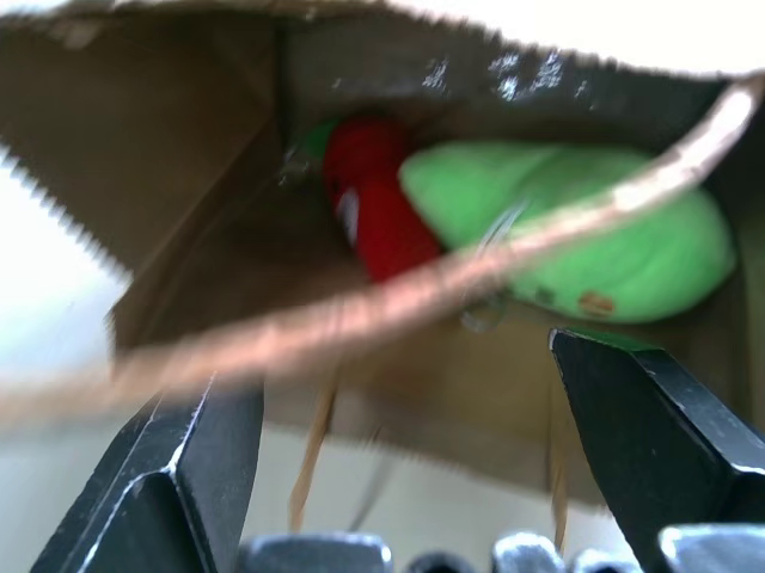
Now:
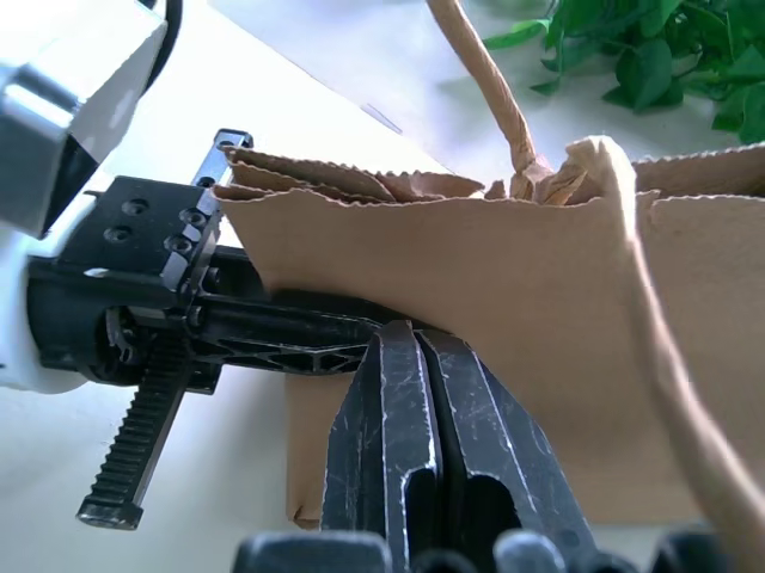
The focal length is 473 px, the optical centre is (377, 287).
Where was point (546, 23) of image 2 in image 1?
out of view
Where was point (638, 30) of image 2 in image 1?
out of view
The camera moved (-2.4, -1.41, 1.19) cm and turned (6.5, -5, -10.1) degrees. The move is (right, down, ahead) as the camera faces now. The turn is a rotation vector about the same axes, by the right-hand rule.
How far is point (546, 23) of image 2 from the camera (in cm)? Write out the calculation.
Same point in image 1: out of view, so can't triangulate
Depth by eye ≈ 32.1 cm
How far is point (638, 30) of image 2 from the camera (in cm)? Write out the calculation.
Same point in image 1: out of view, so can't triangulate
Depth by eye ≈ 30.1 cm
